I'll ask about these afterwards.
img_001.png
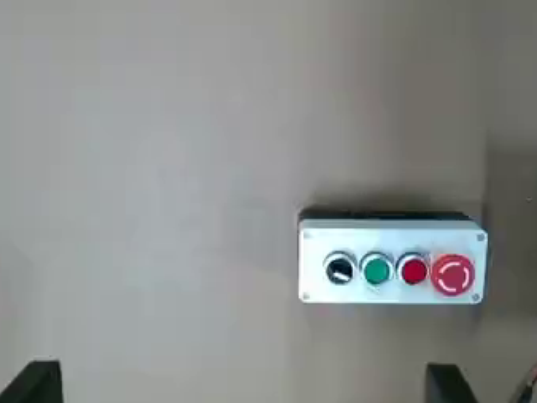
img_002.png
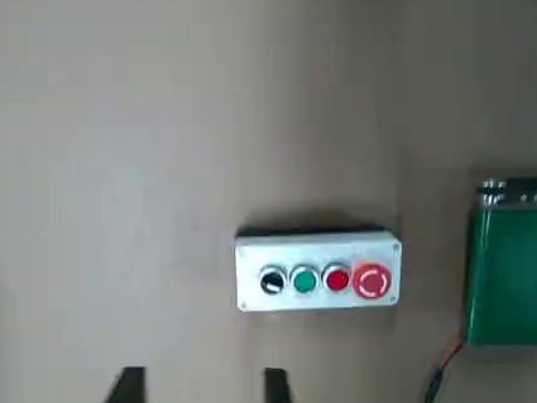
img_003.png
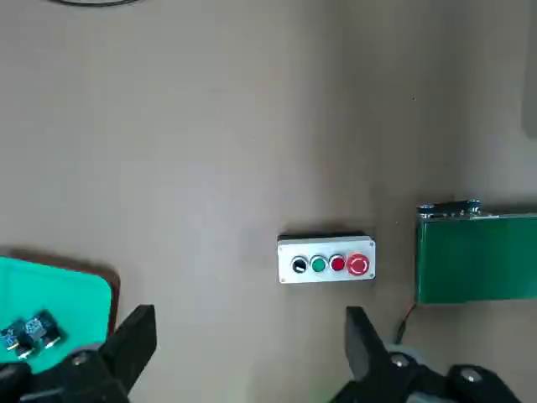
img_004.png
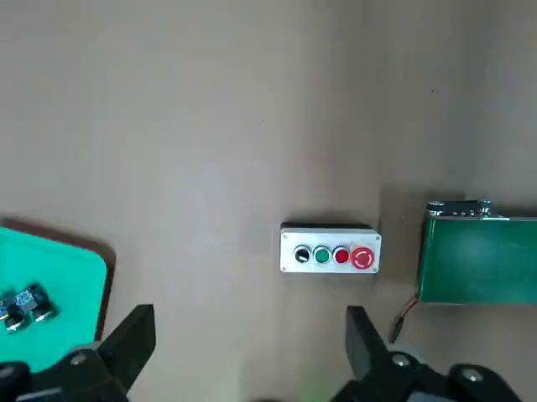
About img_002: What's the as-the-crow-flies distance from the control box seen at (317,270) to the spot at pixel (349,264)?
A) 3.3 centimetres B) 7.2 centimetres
A)
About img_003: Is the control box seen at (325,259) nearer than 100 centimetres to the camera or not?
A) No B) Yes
B)
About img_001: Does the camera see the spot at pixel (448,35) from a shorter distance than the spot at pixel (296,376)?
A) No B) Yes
B)
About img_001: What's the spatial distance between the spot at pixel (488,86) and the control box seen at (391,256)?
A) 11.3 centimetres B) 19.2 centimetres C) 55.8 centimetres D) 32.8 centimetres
B)
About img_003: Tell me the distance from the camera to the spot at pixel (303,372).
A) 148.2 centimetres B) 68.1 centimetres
B)
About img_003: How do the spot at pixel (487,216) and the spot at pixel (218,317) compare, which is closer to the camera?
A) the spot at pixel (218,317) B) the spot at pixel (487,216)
B)
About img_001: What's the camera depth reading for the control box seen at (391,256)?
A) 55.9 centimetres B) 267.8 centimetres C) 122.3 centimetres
A)
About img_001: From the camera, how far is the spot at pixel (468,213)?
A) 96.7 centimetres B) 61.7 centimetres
B)
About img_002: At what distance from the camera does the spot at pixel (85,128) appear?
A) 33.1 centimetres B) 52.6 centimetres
B)
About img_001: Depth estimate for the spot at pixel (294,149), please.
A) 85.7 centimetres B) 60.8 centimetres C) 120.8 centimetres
B)
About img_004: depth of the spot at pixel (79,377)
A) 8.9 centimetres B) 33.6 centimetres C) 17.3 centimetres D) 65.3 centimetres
A)
